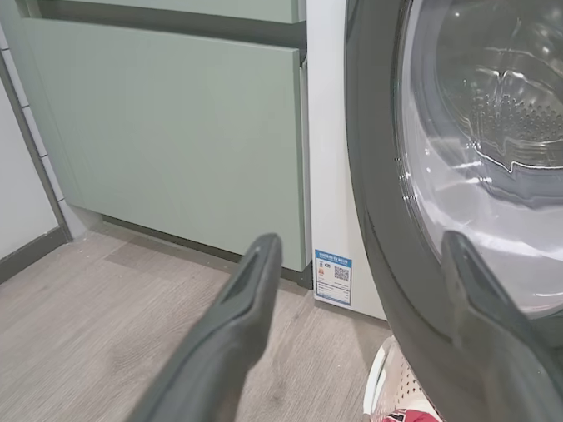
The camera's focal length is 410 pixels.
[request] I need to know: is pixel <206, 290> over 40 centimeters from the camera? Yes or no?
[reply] Yes.
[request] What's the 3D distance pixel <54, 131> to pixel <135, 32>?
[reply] 35.1 centimeters.
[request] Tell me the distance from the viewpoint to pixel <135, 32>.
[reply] 63.9 centimeters.
